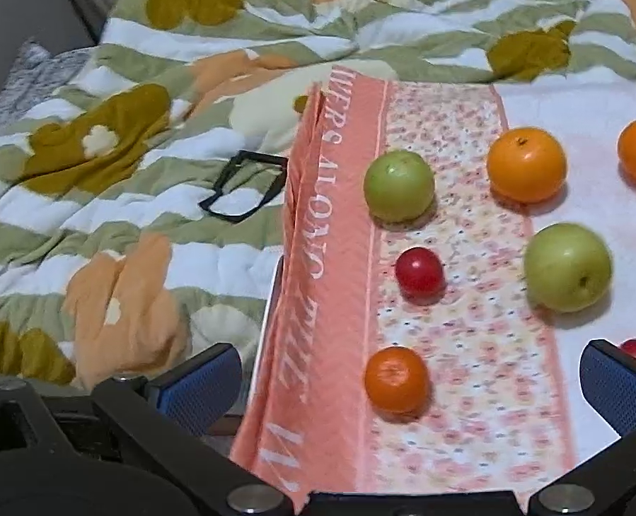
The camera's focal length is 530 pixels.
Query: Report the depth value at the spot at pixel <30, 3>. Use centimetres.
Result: 124.6
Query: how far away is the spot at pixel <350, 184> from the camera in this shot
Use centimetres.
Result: 42.9
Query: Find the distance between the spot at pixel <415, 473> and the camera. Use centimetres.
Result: 26.4
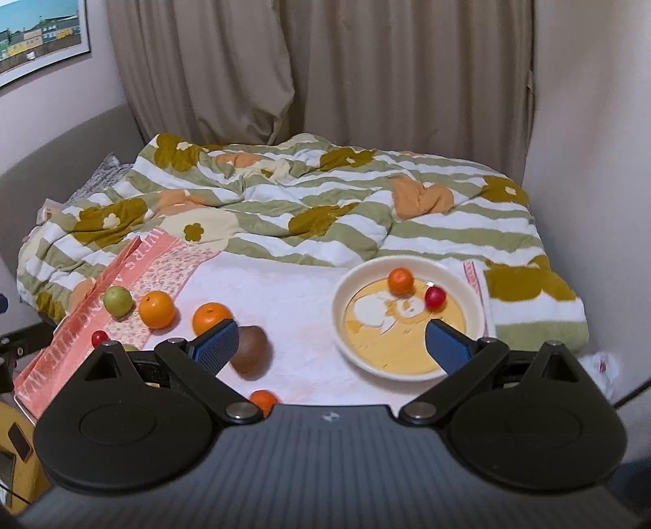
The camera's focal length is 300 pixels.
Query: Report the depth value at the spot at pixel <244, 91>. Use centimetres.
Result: 126.6
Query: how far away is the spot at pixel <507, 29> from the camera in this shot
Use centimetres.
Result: 87.7
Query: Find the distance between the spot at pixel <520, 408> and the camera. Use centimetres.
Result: 5.0
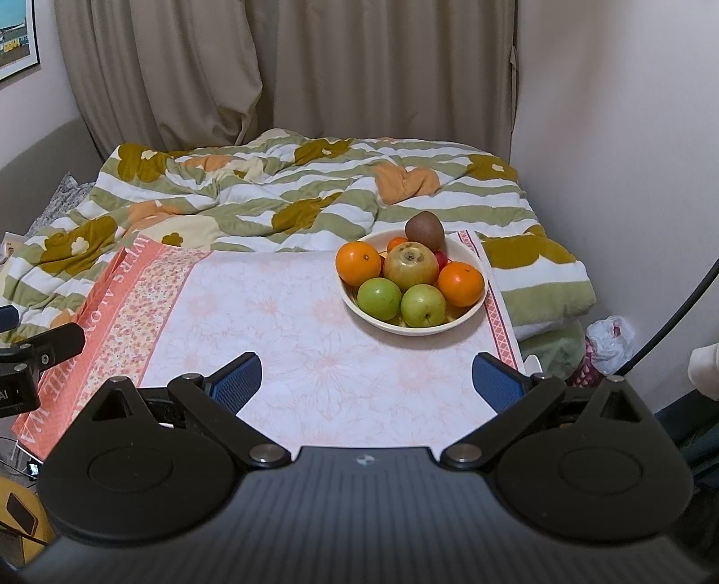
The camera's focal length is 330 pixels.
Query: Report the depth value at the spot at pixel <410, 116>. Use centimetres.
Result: 141.1
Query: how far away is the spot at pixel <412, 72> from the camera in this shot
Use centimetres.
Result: 125.4
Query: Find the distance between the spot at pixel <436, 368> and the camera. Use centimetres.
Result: 36.8
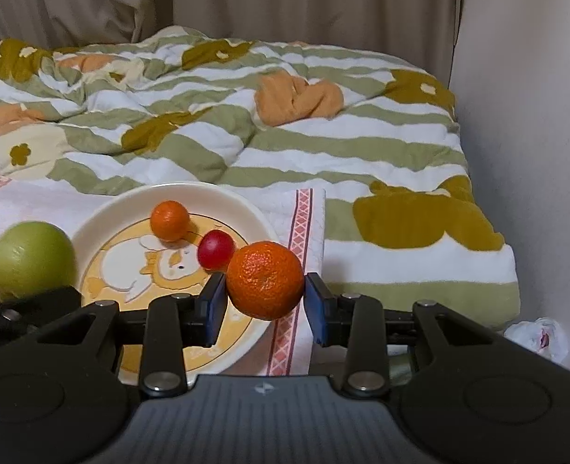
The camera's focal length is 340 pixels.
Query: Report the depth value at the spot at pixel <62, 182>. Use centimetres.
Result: 63.3
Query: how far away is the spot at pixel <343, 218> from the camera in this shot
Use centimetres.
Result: 49.6
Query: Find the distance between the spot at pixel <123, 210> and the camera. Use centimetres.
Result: 31.1
